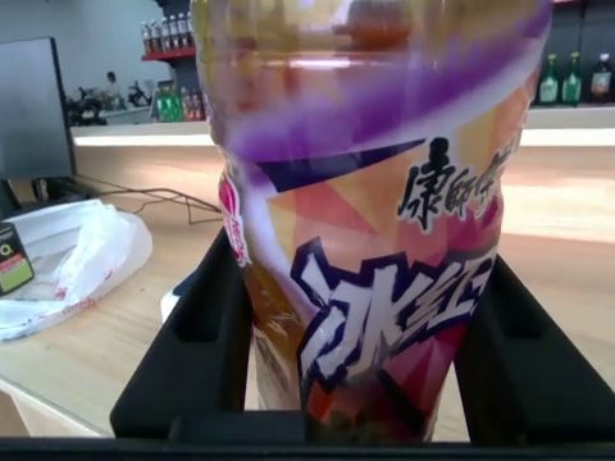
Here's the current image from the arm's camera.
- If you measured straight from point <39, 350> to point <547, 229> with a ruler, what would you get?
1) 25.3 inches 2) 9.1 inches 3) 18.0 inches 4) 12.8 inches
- 1)
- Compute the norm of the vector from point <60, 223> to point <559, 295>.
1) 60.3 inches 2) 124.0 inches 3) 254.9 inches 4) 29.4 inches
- 4)
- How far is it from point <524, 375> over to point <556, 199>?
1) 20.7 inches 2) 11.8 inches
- 1)
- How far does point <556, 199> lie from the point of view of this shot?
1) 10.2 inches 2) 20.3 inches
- 2)
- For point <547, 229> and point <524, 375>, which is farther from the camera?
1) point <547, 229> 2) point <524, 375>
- 1)
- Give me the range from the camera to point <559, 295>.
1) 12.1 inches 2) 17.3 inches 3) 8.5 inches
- 2)
